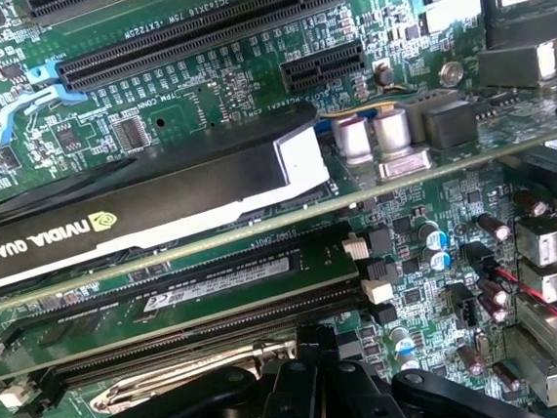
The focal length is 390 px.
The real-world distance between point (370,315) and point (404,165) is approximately 0.11 m.
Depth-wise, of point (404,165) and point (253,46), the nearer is point (404,165).
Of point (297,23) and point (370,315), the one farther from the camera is point (370,315).
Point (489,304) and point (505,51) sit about 0.10 m from each other.
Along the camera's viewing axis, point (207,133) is 0.12 m out.
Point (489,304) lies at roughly 0.15 m from the camera.
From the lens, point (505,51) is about 0.10 m away.
